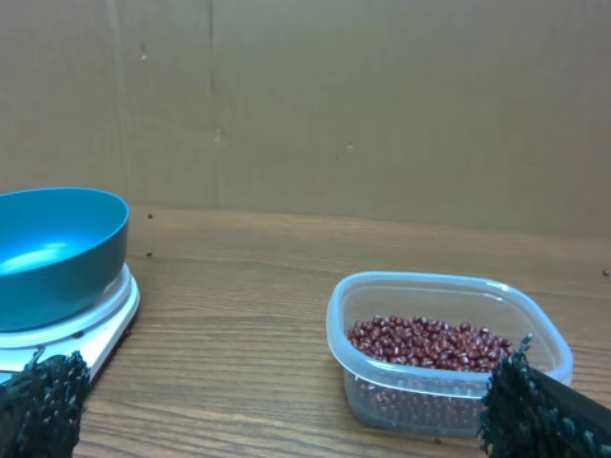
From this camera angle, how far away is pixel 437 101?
0.552 m

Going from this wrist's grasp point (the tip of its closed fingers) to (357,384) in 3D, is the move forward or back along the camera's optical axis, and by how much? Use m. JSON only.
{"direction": "forward", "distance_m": 0.181}

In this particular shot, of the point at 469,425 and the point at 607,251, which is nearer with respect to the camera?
the point at 469,425

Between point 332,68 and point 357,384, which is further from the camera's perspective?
point 332,68

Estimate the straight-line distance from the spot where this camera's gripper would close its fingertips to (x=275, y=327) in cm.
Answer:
30.4

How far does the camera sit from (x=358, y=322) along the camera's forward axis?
34.8cm

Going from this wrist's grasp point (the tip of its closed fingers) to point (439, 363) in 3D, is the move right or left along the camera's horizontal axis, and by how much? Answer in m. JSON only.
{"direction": "right", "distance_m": 0.100}

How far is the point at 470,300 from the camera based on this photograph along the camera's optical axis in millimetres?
346

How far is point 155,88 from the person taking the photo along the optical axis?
0.569 meters

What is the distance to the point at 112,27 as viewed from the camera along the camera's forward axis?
1.767ft

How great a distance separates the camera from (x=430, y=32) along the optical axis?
518 millimetres

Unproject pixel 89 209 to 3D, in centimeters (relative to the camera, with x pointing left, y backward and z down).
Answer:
(21.7, -40.6, -2.0)

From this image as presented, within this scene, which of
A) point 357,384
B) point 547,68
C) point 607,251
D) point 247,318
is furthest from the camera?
point 607,251

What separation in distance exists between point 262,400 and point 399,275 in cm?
14.7

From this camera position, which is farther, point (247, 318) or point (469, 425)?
point (247, 318)

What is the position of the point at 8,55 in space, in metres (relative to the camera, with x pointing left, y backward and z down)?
(0.419, -0.563, -0.245)

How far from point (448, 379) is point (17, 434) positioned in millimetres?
229

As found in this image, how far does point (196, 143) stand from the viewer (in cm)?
59.9

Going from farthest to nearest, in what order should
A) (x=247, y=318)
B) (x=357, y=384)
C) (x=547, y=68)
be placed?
(x=547, y=68) → (x=247, y=318) → (x=357, y=384)

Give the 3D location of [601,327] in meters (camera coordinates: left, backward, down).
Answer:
(-0.294, -0.417, 0.098)

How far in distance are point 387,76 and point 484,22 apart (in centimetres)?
12.9

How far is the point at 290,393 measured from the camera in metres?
0.320

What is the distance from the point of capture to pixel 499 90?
0.541 m

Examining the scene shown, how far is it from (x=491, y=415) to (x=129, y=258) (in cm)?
47.1

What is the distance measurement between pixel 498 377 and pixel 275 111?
52.4cm

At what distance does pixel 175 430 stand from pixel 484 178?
0.508 meters

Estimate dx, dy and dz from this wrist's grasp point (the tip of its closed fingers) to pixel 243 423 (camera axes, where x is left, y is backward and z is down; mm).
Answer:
(41, -199, 105)
